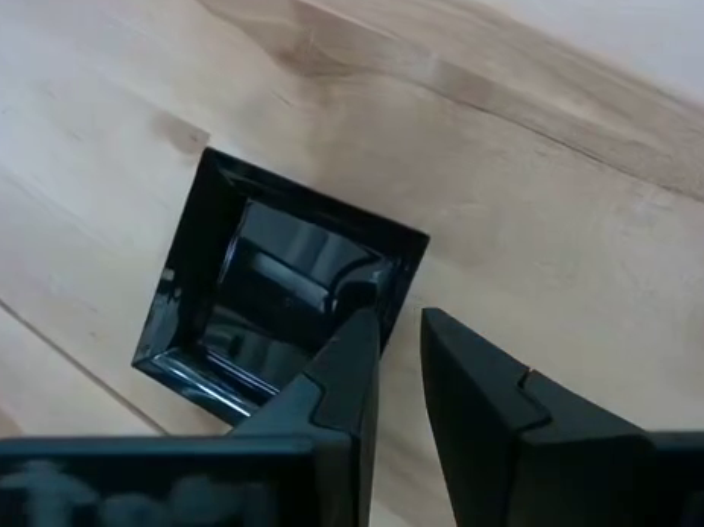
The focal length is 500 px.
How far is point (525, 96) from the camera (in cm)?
11.7
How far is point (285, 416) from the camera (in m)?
0.061
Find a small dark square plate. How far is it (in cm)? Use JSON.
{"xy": [285, 258], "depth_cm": 13.7}
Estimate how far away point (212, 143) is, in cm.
14.5
